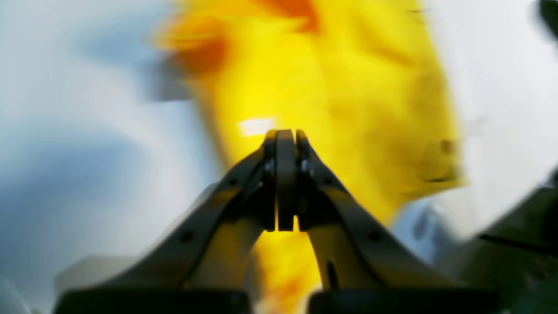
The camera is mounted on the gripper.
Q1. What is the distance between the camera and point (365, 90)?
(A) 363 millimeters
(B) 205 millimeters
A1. B

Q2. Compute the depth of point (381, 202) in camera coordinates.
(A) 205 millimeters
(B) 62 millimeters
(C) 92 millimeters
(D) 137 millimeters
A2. A

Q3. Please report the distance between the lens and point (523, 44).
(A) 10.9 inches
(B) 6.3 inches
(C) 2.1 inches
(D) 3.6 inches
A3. A

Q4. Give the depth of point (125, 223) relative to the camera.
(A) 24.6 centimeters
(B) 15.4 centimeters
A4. B

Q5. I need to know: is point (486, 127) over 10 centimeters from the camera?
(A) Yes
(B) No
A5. A

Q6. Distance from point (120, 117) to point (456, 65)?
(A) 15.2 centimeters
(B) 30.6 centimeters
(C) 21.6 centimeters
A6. B

